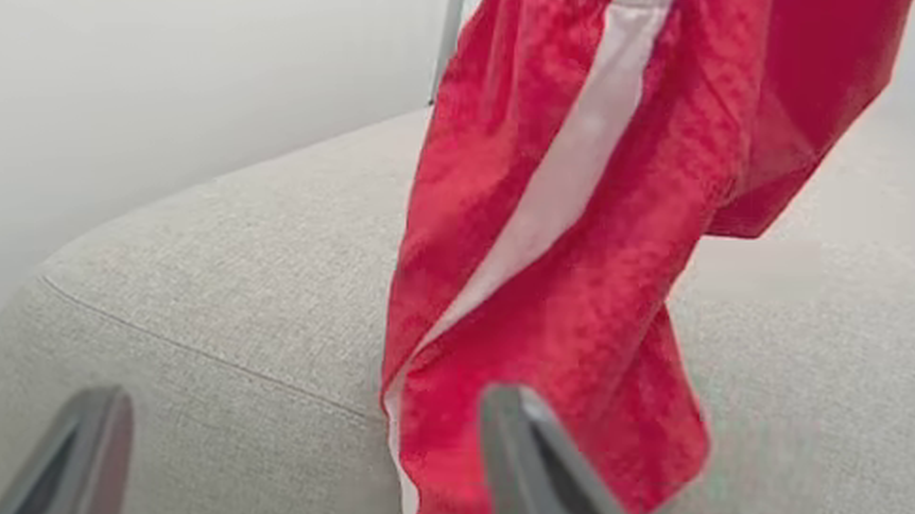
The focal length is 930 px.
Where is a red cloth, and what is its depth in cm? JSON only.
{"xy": [677, 48], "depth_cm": 29.2}
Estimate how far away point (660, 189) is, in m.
0.305
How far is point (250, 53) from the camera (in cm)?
108.1
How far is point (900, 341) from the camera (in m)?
0.482
